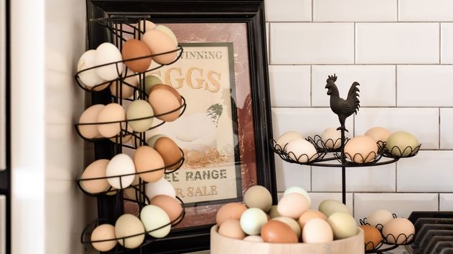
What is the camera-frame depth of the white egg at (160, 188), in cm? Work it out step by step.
Edge pixels: (145, 191), (175, 191)
Physical size across the view ≈ 5.4 cm
Size in the image = 175 - 145 = 30 px
Focal length ≈ 760 px
Distance from the camera = focal length × physical size / size in the image = 760 × 5.4 / 30 = 136.8 cm
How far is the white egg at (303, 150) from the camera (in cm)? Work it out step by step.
Edge pixels: (285, 150), (316, 150)
Physical size across the view ≈ 6.1 cm
Size in the image = 316 - 285 = 31 px
Distance from the camera = focal length × physical size / size in the image = 760 × 6.1 / 31 = 149.5 cm
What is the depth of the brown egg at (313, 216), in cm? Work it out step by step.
Edge pixels: (298, 223), (326, 215)
Physical size across the view ≈ 4.7 cm
Size in the image = √((326 - 298)² + (223 - 215)²) = 29 px
Distance from the camera = focal length × physical size / size in the image = 760 × 4.7 / 29 = 123.2 cm
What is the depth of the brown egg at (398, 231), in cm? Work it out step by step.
Edge pixels: (381, 231), (415, 231)
Physical size across the view ≈ 6.4 cm
Size in the image = 415 - 381 = 34 px
Distance from the camera = focal length × physical size / size in the image = 760 × 6.4 / 34 = 143.1 cm
